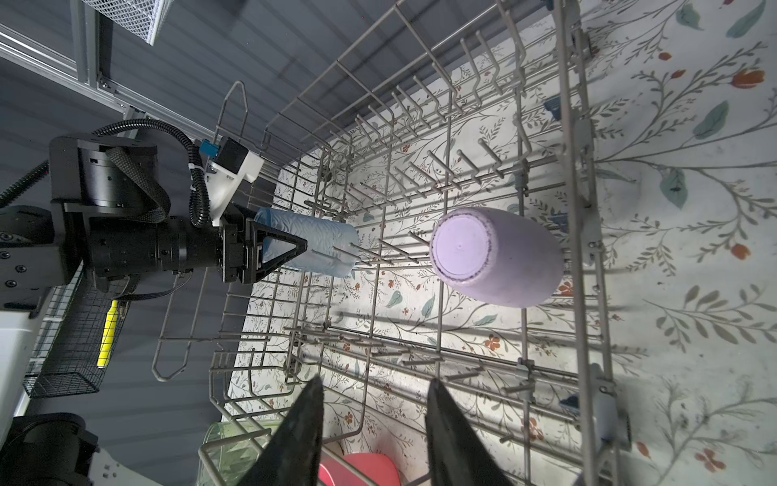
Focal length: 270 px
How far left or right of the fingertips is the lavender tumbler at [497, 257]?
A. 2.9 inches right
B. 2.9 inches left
A
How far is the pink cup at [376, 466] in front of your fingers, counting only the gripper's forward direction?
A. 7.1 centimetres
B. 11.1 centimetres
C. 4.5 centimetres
B
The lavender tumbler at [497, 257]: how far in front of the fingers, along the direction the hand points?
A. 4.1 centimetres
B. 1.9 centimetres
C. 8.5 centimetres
C
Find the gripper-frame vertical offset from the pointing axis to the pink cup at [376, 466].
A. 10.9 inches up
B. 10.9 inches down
B
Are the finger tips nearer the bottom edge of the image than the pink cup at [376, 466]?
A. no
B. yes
A
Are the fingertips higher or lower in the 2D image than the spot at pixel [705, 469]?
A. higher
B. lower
A
